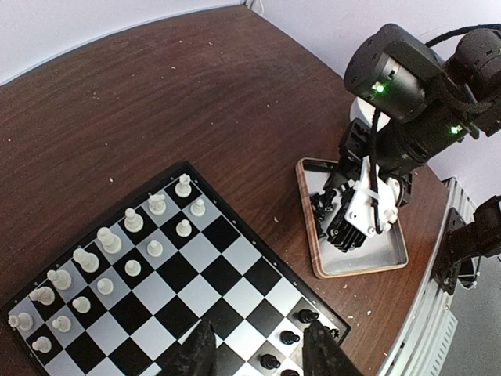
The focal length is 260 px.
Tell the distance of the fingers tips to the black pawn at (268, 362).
6.9 inches
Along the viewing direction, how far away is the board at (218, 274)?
10.1 inches
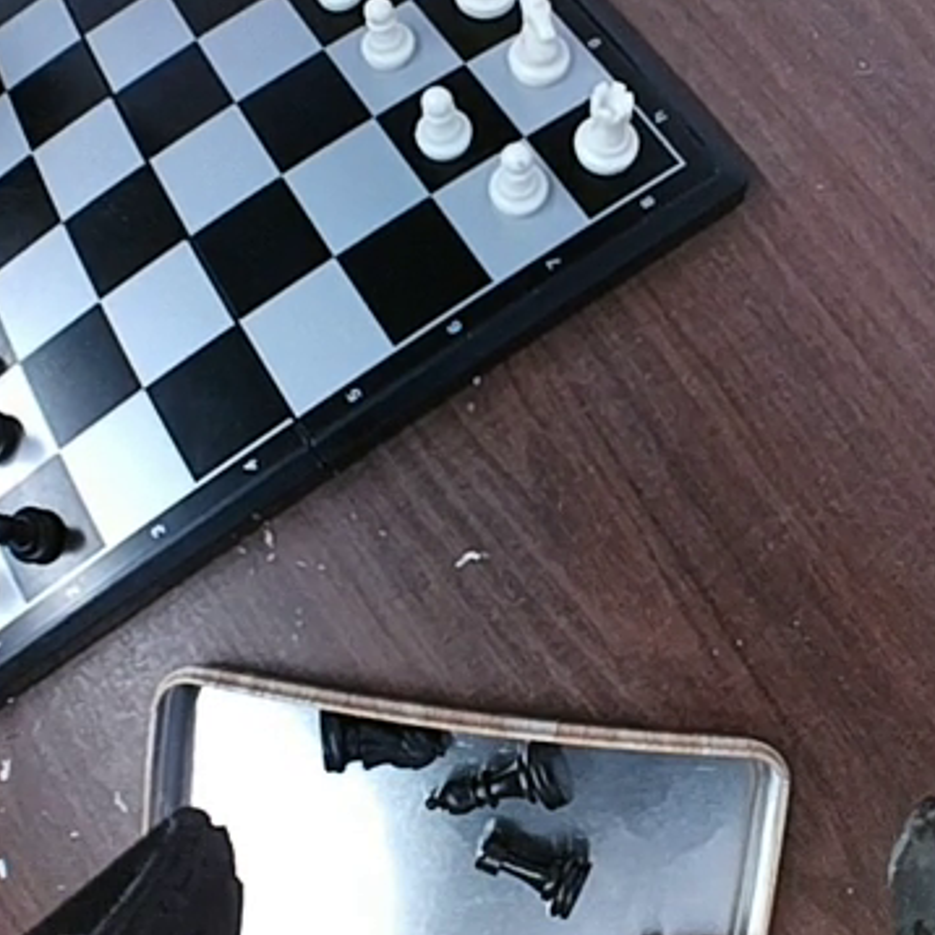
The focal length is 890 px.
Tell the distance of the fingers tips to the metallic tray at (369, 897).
6.0 inches
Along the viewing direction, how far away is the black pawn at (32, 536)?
8.3 inches
